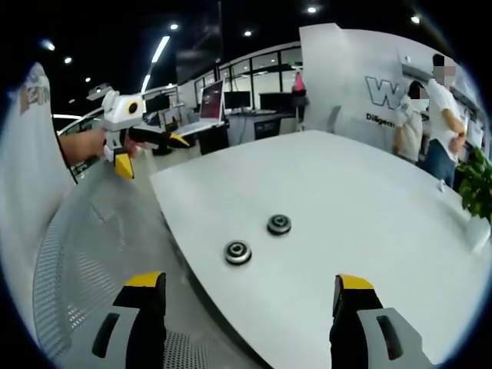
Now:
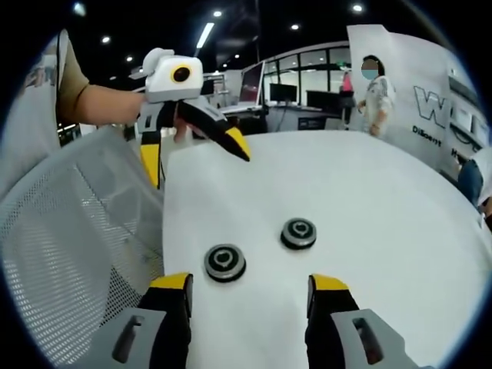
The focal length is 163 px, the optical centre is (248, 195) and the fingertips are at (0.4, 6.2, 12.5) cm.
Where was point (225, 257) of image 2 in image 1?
[237, 248]
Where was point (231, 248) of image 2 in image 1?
[241, 242]
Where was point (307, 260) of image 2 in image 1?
[287, 242]
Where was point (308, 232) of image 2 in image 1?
[285, 222]
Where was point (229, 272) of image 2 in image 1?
[243, 257]
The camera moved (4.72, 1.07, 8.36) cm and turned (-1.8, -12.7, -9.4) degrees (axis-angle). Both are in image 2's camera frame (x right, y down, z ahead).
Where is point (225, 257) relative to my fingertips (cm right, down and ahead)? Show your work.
Same point in image 1: (237, 248)
Lens distortion: small
Corrected for the turn = (237, 248) rotated by (1.8, 12.7, 9.4) degrees = (265, 243)
Shift in x = 265 - 225 = 40 px
Pixels from centre = 265 - 248 = 17 px
Depth = (focal length * move right - pixels from centre * move ahead) / shift = (163 * 4.72 - 17 * 8.36) / 40 = (769.36 - 142.12) / 40 = 627.24 / 40 = 15.7 cm
Right of the camera: about -2.3 cm
Down from the camera: about 6.4 cm
Offset = (right, down, depth) - fingertips = (-2.3, 6.4, 15.7) - (0.4, 6.2, 12.5) = (-2.7, 0.2, 3.2) cm
Would closing now pinch that exact spot? no
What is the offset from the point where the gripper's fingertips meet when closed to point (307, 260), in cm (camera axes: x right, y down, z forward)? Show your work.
Same point in image 1: (287, 242)
Lens distortion: too large to triangulate
Depth by eye: about 16.8 cm
Right of the camera: about 6.8 cm
Down from the camera: about 7.5 cm
Offset = (right, down, depth) - fingertips = (6.8, 7.5, 16.8) - (0.4, 6.2, 12.5) = (6.4, 1.3, 4.3) cm
Would closing now pinch that exact spot? no
